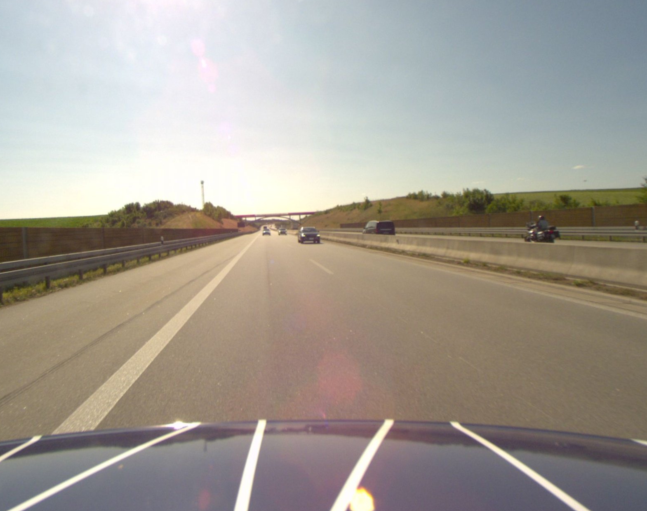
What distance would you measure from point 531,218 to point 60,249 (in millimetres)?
35637

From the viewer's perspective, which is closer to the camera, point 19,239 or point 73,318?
point 73,318

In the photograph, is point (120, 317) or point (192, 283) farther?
point (192, 283)

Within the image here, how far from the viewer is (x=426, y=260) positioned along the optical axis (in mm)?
17012

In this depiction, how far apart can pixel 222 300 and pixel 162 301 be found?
1.46 m

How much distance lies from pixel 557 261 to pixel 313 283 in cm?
637

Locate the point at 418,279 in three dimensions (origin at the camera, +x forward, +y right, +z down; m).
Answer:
(11.77, 2.66, 0.67)

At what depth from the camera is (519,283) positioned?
10676 millimetres

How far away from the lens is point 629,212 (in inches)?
1060

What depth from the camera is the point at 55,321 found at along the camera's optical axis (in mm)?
6558

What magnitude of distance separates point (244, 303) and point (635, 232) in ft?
83.0

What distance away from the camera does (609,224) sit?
28431 millimetres

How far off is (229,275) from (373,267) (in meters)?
5.52

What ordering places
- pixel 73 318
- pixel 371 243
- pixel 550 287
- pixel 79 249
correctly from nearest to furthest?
pixel 73 318, pixel 550 287, pixel 79 249, pixel 371 243

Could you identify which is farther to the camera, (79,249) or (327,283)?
(79,249)

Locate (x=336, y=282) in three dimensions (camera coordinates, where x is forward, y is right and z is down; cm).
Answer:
(1140, 28, 77)

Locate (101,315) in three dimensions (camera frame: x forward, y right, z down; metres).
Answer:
(7.00, -4.49, 1.23)

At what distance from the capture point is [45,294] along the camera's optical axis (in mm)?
9194

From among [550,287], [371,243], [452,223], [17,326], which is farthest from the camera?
[452,223]

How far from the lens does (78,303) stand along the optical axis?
8.15m

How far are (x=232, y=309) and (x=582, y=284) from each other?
8223mm

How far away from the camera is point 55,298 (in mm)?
8775

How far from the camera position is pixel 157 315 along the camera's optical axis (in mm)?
7158
